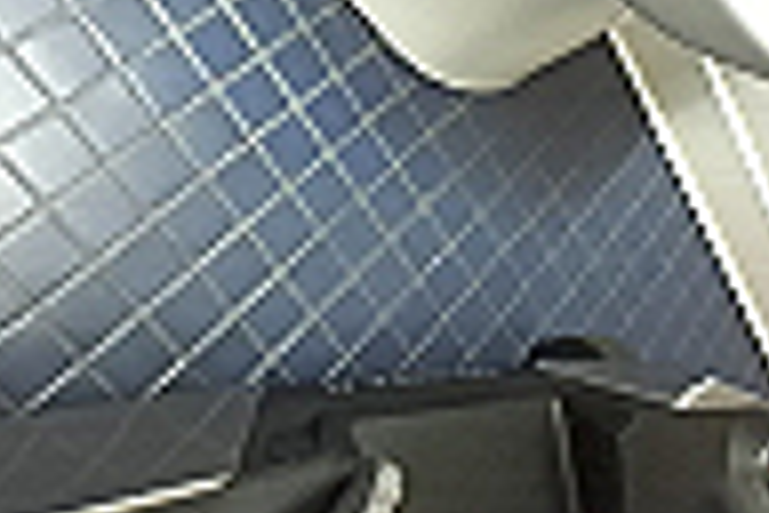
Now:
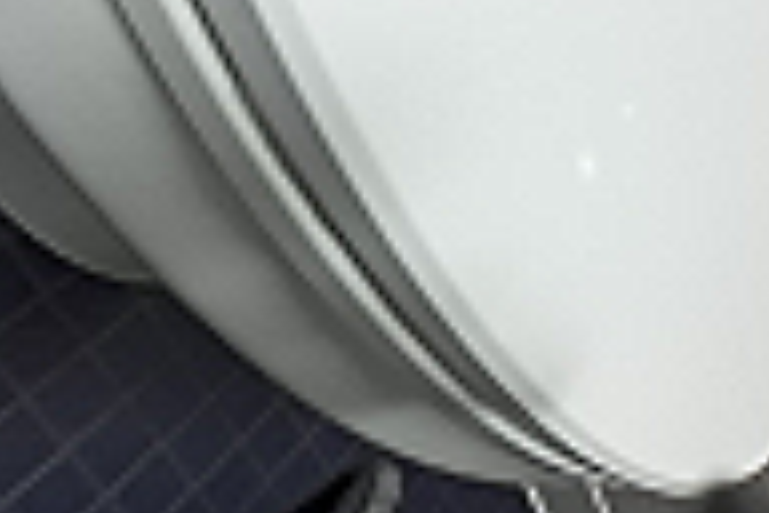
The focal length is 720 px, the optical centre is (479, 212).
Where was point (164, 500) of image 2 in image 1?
[484, 258]
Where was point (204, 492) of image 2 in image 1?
[508, 258]
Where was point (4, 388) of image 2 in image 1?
[383, 159]
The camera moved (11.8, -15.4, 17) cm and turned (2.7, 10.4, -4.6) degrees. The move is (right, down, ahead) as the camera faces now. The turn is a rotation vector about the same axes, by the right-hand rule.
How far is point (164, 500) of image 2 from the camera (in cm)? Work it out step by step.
Same point in image 1: (484, 258)
Lens distortion: small
Corrected for the turn = (484, 258) rotated by (-2.7, -10.4, 4.6) degrees = (347, 288)
Parallax in y = 288 − 500 = -212 px
Pixels from centre = 288 − 212 = 76 px
Depth = (focal length × move down − pixels from centre × move ahead) / parallax = (720 × (-15.4) − 76 × 17) / (-212) = (-11088 − 1292) / (-212) = -12380 / (-212) = 58.4 cm
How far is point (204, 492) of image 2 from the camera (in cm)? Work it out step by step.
Same point in image 1: (508, 258)
Lens distortion: small
Corrected for the turn = (508, 258) rotated by (-2.7, -10.4, 4.6) degrees = (371, 290)
Parallax in y = 290 − 492 = -202 px
Pixels from centre = 290 − 212 = 78 px
Depth = (focal length × move down − pixels from centre × move ahead) / parallax = (720 × (-15.4) − 78 × 17) / (-202) = (-11088 − 1326) / (-202) = -12414 / (-202) = 61.5 cm
